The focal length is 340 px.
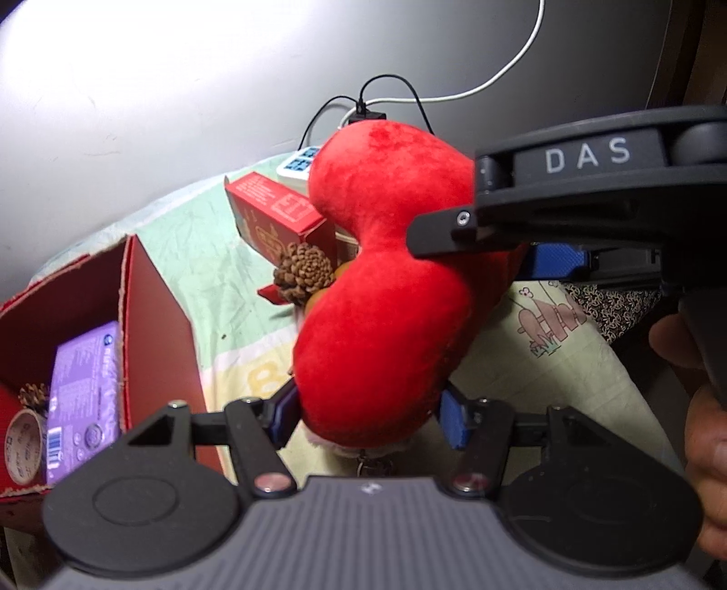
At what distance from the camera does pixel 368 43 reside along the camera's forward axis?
1.320 feet

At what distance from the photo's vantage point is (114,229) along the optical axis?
413 millimetres

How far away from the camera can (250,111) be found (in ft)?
1.367

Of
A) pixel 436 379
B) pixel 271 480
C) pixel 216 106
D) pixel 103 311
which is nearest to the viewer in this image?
pixel 271 480

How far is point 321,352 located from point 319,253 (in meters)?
0.169

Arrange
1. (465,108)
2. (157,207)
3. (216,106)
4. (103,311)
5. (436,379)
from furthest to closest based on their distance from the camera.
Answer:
(465,108)
(157,207)
(216,106)
(103,311)
(436,379)

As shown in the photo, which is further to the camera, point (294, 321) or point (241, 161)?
point (241, 161)

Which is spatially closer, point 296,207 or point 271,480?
point 271,480

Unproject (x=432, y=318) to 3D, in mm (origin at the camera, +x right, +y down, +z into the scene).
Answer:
(21, 6, 120)

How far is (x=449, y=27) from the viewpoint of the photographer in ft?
1.367

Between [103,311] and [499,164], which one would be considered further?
[103,311]

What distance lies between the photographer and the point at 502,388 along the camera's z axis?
0.881 ft

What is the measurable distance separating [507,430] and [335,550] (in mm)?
59

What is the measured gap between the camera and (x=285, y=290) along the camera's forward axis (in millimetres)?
264

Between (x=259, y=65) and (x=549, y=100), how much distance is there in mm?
634

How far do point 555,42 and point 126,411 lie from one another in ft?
2.884

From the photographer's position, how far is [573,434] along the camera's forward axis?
8.1 cm

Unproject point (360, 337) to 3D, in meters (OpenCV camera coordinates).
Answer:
(-0.005, 0.012, 0.120)

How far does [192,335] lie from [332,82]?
40.8 centimetres

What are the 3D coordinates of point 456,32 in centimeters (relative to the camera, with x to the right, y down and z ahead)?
(14.0, -46.1, 42.7)

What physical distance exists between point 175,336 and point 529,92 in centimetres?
77.2

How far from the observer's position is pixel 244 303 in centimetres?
32.3

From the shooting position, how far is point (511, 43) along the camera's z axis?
18.44 inches
